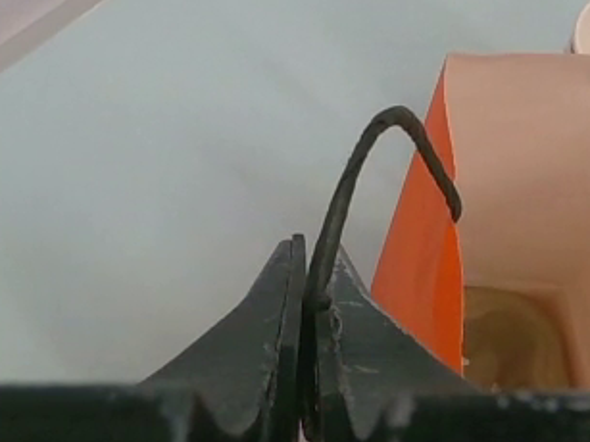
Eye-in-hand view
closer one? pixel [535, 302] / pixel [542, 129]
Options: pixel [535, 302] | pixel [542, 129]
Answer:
pixel [542, 129]
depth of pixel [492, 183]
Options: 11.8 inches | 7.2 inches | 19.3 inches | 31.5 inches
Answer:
11.8 inches
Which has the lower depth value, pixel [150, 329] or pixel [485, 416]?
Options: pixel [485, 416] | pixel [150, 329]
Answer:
pixel [485, 416]
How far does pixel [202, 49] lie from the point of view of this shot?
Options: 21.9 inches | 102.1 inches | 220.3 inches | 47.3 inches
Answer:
21.9 inches
